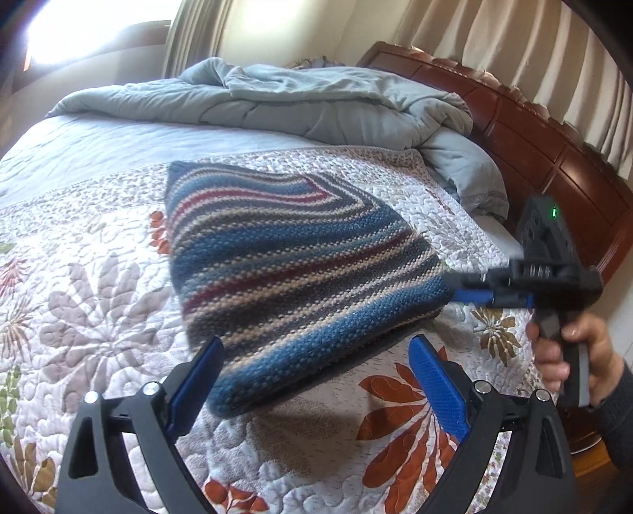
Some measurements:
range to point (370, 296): 19.6 centimetres
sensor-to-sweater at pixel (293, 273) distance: 18.5 centimetres
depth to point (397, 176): 56.6 centimetres
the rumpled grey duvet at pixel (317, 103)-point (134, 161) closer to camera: point (134, 161)
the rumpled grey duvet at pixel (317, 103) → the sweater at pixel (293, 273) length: 58.9 centimetres
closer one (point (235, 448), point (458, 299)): point (235, 448)
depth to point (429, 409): 18.9 centimetres
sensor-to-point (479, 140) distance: 73.9 centimetres
